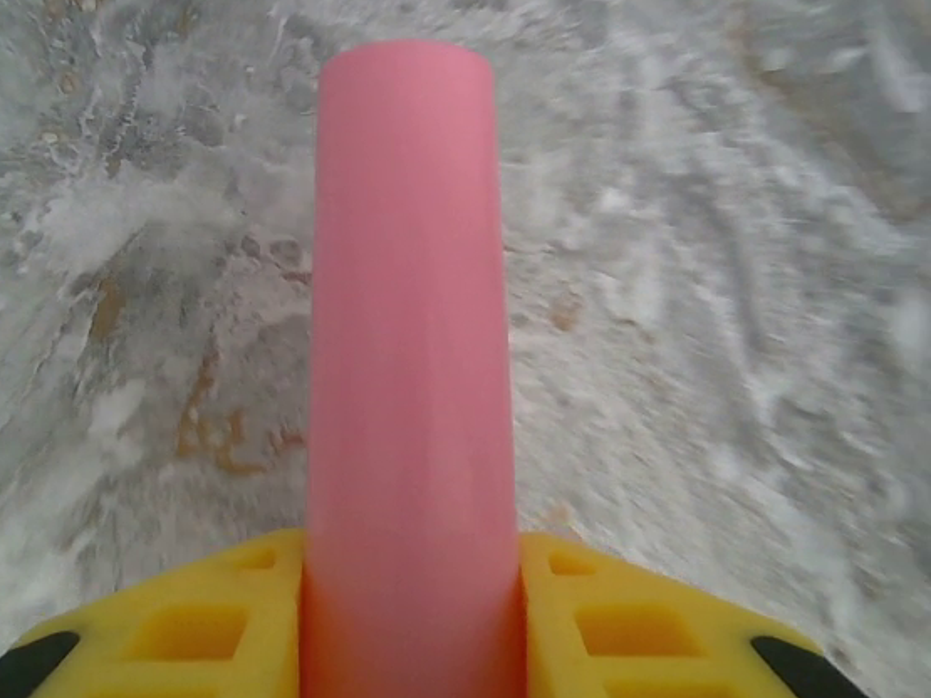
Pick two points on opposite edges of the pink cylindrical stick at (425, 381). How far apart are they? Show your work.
True size ≈ 2.4 cm
Endpoints: (312, 381), (509, 381)
Apparent size = 509 − 312 = 197 px
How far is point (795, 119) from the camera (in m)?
0.17
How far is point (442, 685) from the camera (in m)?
0.07
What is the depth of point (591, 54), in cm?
14.5
